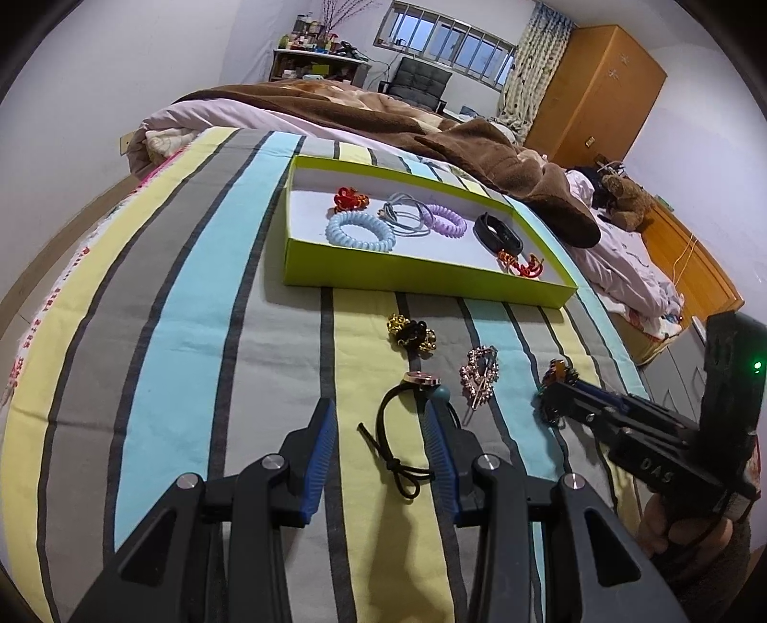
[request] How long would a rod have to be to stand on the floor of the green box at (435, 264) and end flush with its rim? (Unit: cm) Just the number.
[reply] 3
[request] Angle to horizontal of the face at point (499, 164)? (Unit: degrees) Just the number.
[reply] 34
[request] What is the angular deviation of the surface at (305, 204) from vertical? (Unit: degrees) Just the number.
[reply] 89
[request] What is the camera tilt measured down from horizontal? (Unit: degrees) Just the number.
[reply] 44
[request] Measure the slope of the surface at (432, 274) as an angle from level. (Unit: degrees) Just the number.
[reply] 87
